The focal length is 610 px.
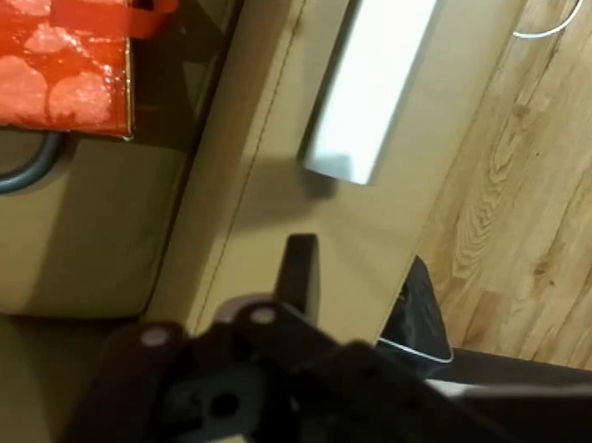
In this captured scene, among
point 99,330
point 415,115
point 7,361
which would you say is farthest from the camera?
point 99,330

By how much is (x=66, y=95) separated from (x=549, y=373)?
1141mm

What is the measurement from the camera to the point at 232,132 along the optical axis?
13.57 inches

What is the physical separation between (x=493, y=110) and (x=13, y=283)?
2.557ft

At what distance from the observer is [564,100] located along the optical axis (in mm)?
1031

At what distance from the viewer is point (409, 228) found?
325 mm

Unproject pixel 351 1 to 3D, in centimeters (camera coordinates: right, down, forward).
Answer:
(2.5, -9.7, 26.3)

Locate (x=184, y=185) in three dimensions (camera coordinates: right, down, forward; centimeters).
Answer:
(-9.9, -3.3, 56.6)

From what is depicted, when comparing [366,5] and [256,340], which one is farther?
[366,5]

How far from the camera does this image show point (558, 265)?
117.4cm

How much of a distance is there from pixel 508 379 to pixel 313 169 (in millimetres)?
1041

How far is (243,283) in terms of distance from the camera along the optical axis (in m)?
0.326

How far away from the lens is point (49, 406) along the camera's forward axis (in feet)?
1.768

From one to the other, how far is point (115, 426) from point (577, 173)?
1152 mm

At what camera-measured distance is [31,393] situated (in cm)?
54.9

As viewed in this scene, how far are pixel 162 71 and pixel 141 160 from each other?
0.270 ft

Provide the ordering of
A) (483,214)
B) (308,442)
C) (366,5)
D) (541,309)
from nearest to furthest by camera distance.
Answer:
1. (308,442)
2. (366,5)
3. (483,214)
4. (541,309)

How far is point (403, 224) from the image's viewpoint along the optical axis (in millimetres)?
323

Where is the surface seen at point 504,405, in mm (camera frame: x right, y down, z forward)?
(33, 29, 94)

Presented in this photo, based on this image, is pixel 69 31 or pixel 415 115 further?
pixel 69 31

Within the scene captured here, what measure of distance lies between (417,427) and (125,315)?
60.4 cm

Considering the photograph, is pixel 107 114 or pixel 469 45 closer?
pixel 469 45

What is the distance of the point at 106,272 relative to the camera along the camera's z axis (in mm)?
603
